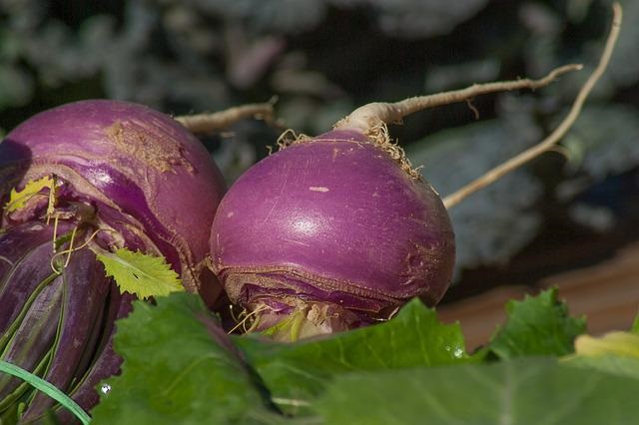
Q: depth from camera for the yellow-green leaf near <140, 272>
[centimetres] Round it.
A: 45
